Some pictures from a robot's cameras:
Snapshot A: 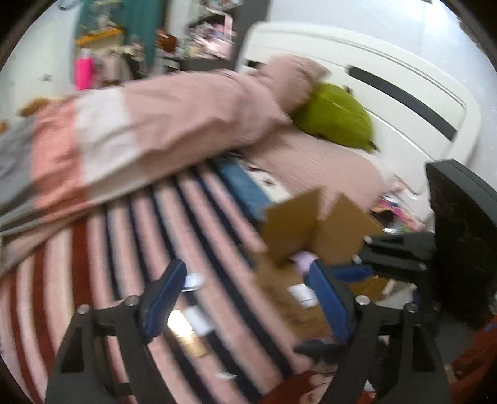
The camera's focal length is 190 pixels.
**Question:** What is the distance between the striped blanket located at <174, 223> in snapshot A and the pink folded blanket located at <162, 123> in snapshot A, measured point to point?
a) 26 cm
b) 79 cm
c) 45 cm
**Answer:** a

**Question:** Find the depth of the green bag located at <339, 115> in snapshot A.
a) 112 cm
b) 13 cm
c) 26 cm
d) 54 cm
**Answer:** d

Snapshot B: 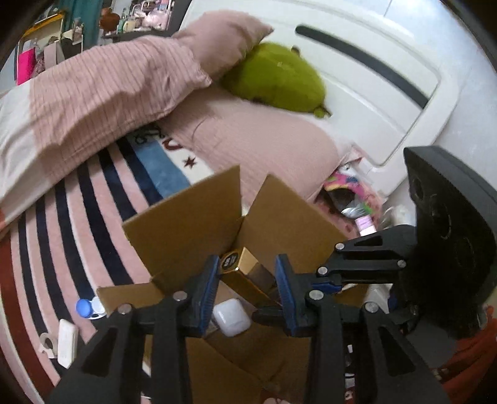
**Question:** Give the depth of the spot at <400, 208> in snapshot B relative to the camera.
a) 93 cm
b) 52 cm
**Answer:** b

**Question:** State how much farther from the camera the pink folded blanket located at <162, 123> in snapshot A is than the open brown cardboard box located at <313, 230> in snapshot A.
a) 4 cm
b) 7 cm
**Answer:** b

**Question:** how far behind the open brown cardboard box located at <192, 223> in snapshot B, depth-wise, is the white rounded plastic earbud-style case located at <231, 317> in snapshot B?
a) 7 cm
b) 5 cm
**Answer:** b

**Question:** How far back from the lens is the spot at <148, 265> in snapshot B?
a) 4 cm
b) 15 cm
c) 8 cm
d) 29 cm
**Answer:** b

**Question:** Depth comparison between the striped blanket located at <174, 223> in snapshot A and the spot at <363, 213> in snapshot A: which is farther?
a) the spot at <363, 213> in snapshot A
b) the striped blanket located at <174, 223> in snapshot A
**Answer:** b

